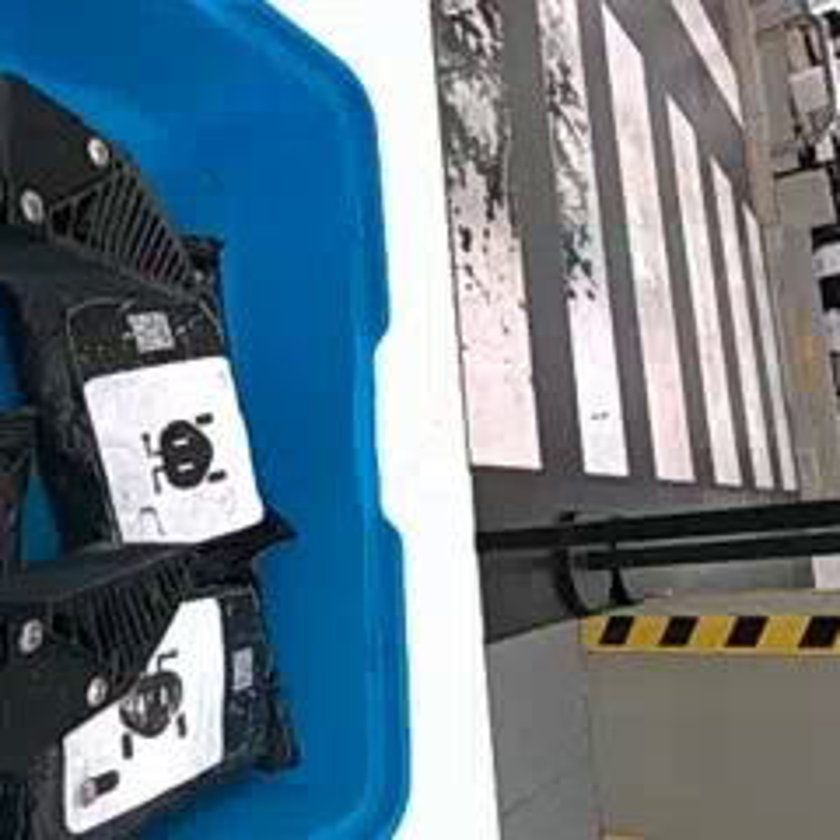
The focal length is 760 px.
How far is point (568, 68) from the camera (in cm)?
298.8
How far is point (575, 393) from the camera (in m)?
2.534
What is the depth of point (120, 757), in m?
0.225
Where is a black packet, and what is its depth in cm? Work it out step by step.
Location: (120, 358)
Edge pixels: (42, 418), (231, 383)
Size in the image = √((231 - 42)² + (418 - 383)²) = 192 px
True size ≈ 6.6 cm
Distance = focal length × true size / size in the image = 760 × 6.6 / 192 = 26.1 cm
